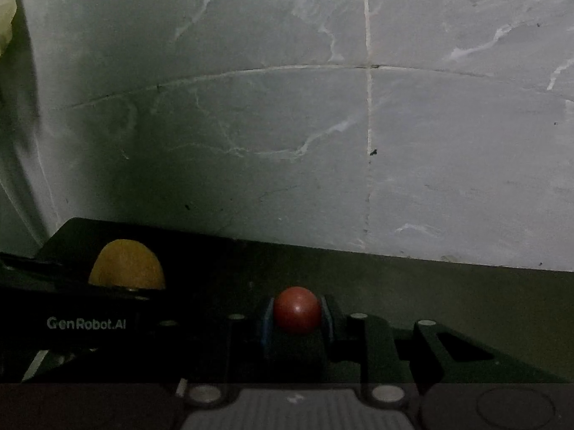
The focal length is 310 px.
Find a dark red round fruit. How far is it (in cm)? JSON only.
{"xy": [297, 310], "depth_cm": 10.9}
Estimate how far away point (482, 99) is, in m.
0.140
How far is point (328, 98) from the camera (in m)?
0.166
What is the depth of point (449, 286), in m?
0.208
